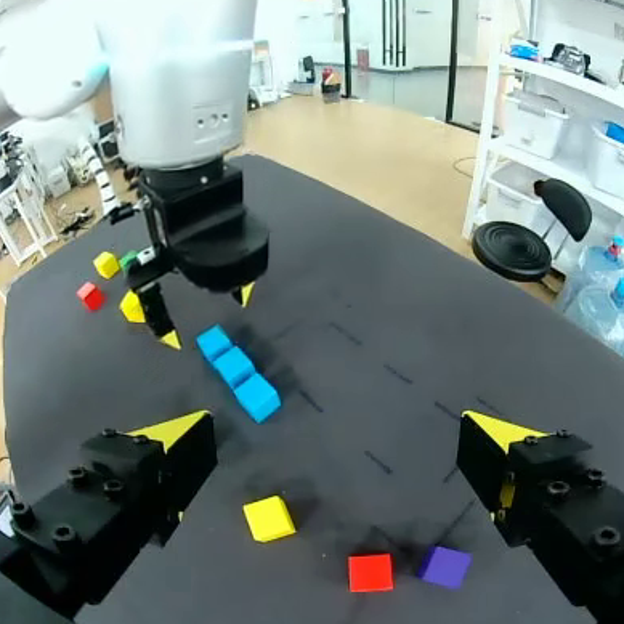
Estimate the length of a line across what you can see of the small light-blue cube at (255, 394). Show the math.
Actual size: about 3.7 cm
Endpoints: (245, 382), (272, 413)
Apparent size = sqrt((272 - 245)^2 + (413 - 382)^2) = 41 px
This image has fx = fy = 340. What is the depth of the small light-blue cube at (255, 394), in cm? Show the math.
Distance = focal length * actual size / apparent size = 340 * 3.7 / 41 = 30.7 cm
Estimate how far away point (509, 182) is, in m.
1.449
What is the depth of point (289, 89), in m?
3.761
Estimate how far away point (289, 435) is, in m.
0.296
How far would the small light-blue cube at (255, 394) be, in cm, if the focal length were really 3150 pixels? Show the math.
Distance = focal length * actual size / apparent size = 3150 * 3.7 / 41 = 284.3 cm
